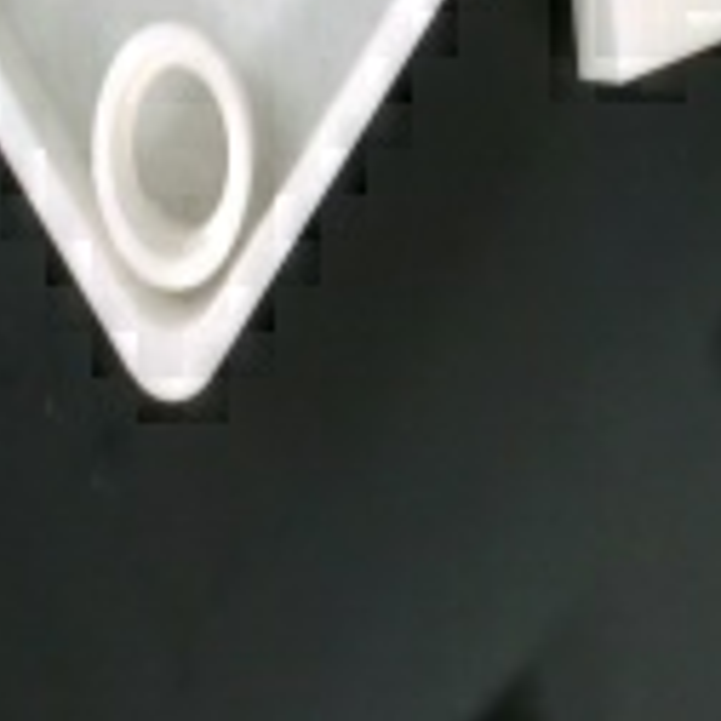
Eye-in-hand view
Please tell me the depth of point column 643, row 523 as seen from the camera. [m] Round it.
It's roughly 0.25m from the lens.
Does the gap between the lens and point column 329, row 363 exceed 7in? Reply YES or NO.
YES
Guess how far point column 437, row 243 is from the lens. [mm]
Approximately 238mm.
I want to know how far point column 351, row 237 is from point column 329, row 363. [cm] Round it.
Approximately 2cm.
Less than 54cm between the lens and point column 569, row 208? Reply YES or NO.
YES
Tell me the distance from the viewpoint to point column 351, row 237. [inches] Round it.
9in.
